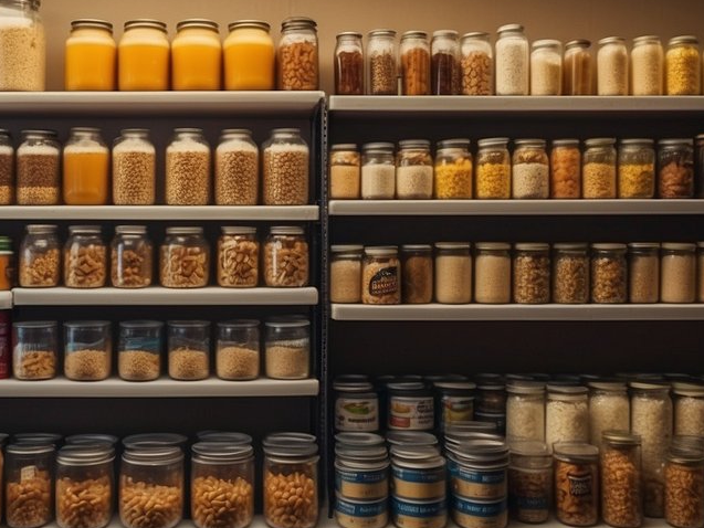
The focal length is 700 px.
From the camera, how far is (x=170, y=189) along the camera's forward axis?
185cm

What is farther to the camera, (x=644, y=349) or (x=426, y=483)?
(x=644, y=349)

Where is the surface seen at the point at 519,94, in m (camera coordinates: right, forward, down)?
(0.45, 1.96, -0.47)

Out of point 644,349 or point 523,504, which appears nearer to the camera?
point 523,504

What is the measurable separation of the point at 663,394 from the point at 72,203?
171 cm

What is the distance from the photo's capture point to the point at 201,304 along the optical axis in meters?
1.89

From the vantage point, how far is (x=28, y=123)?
2.06 metres

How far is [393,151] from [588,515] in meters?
1.08

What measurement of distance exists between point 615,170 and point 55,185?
1.53 m

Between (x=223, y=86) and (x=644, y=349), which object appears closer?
(x=223, y=86)

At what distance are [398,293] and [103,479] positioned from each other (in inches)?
36.8

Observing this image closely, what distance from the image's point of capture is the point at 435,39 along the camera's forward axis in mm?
1970

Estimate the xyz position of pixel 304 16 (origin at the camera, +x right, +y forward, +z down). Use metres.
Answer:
(-0.15, 2.15, -0.78)

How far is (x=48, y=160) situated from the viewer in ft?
5.95

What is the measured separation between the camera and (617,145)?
2050 mm

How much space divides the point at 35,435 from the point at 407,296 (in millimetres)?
1140

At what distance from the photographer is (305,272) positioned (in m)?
1.90

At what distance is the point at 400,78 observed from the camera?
1954mm

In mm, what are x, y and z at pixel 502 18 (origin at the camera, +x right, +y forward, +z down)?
(465, 2238, -776)

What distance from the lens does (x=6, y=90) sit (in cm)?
177

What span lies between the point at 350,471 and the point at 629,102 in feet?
4.02
